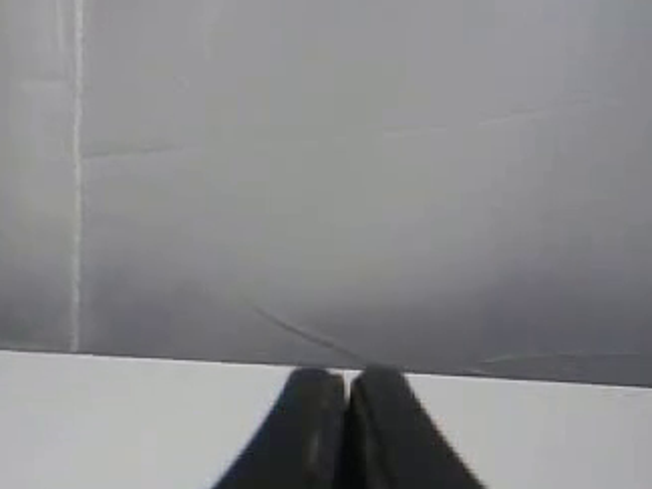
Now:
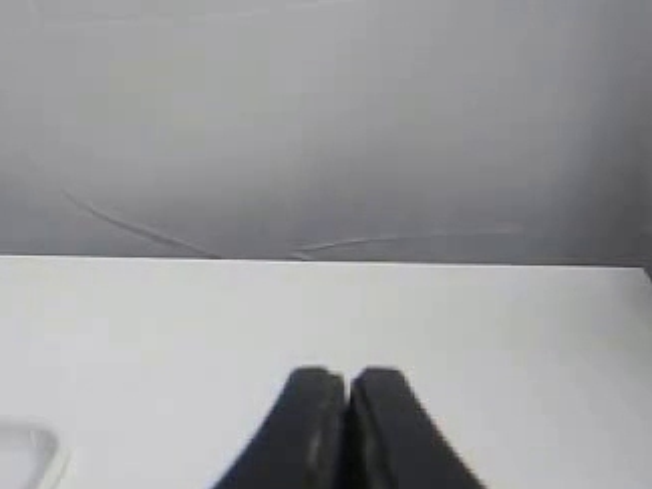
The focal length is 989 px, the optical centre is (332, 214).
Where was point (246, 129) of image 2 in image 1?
[423, 244]
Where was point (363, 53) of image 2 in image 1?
[541, 170]
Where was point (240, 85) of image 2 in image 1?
[418, 201]
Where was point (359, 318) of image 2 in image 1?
[539, 440]
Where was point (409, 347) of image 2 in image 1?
[593, 473]
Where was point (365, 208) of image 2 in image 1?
[542, 324]
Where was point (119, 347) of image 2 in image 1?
hidden
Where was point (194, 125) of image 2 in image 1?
[372, 239]
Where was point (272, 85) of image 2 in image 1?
[450, 201]
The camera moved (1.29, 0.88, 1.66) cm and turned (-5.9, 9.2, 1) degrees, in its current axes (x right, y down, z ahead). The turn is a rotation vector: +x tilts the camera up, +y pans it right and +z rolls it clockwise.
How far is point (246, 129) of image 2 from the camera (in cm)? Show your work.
In image 1: (423, 244)
Lens distortion: small
Corrected for the turn = (423, 244) rotated by (5.9, -9.2, -1) degrees = (263, 142)
Shift in x = 263 - 246 = 17 px
Pixels from centre = 263 - 332 = -69 px
Depth = (focal length * move right - pixels from centre * move ahead) / shift = (989 * 1.29 - (-69) * 1.66) / 17 = (1275.81 - (-114.54)) / 17 = 1390.35 / 17 = 81.8 cm
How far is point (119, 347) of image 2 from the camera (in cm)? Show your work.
In image 1: hidden, so can't triangulate
Estimated depth: about 60.9 cm
